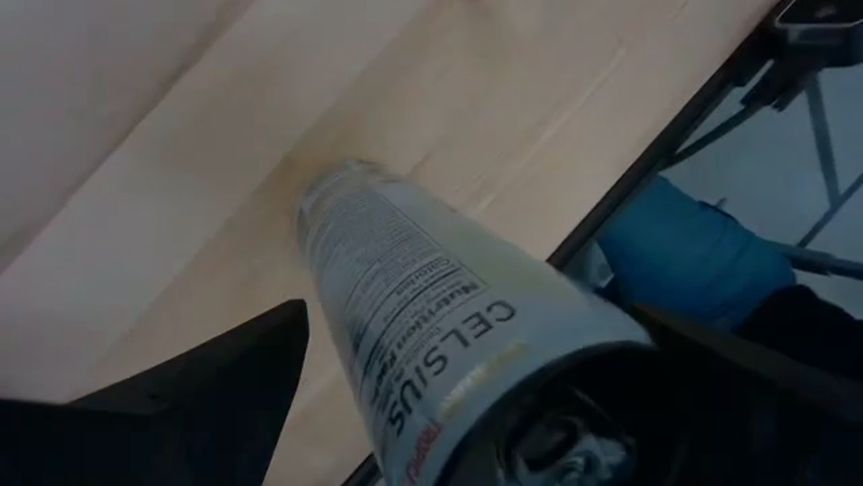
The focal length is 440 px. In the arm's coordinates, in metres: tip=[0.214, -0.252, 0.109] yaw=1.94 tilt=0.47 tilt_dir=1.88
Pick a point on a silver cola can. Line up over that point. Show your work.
Silver cola can: pixel (465, 326)
Where the gripper would land: (474, 323)
Error right in the image ≈ -0.019 m
Error up in the image ≈ 0.019 m
Image right, in the arm's axes = (cos(yaw), sin(yaw)) = (cos(1.94), sin(1.94)) = (-0.361, 0.933)
Image up, in the arm's axes = (-sin(yaw), cos(yaw)) = (-0.933, -0.361)
Move = error right × image right + error up × image up = -0.019 × (-0.361, 0.933) + 0.019 × (-0.933, -0.361) = (-0.011, -0.025) m
Target = tip + move = (0.214, -0.252) + (-0.011, -0.025) = (0.203, -0.277) m
Length of the move = √((-0.011)² + (-0.025)²) = 0.027 m
Lined up to begin with (within 0.02 m)? 0.027 ≥ 0.02, so no
